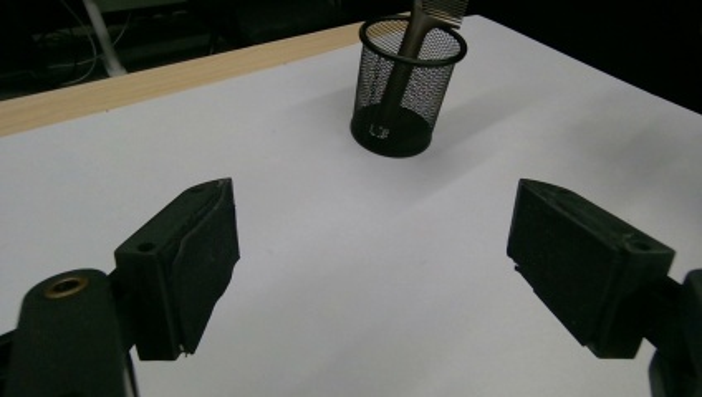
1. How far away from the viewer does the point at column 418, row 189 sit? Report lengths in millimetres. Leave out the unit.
317
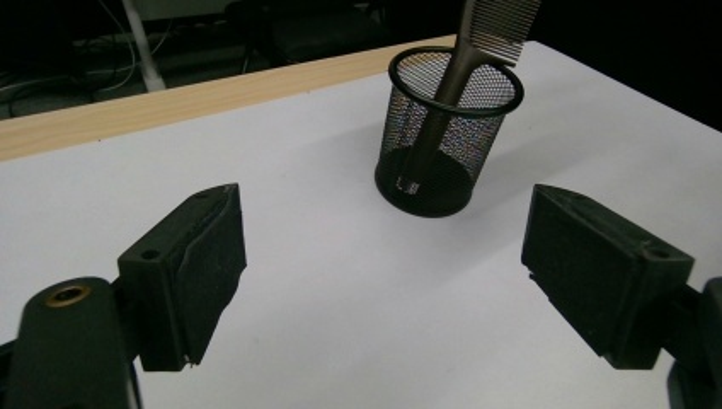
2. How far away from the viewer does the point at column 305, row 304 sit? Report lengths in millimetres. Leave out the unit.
229
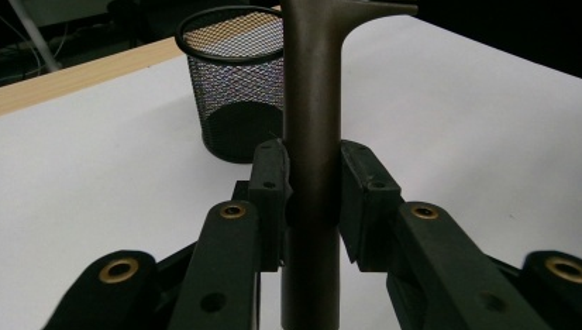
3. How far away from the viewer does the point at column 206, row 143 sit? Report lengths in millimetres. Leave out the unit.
270
